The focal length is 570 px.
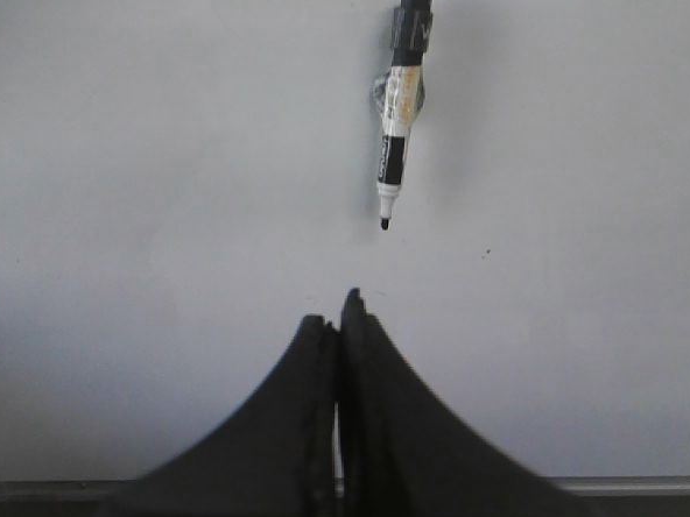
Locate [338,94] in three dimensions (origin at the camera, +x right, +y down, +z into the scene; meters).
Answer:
(-0.004, -0.095, 0.328)

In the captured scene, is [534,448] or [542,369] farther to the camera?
[534,448]

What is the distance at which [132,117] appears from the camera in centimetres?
33.2

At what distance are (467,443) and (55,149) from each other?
339mm

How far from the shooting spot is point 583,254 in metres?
0.367

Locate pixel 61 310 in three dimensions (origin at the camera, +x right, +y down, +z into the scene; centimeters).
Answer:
(-18.8, 3.4, 38.2)

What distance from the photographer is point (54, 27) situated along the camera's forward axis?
0.312m

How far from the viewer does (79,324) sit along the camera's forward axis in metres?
0.387

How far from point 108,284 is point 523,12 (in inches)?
11.89

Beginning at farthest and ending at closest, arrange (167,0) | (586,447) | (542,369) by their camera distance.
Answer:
(586,447) > (542,369) > (167,0)

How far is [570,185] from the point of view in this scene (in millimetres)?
350

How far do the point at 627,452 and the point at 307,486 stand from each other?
1.441ft

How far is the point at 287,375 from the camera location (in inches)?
3.59

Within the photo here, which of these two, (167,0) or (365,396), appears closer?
(365,396)

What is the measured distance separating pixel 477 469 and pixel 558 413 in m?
0.386

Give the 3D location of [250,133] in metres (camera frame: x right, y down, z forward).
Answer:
(-0.057, -0.075, 0.336)

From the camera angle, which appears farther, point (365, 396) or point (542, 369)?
point (542, 369)

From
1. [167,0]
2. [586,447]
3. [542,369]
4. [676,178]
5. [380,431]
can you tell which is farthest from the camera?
[586,447]

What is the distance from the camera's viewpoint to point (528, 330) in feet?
1.274

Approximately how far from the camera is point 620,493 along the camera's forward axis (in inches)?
17.43

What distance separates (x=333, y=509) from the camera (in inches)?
2.60

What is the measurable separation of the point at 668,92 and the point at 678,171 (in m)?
0.049

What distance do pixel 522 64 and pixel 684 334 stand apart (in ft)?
0.702
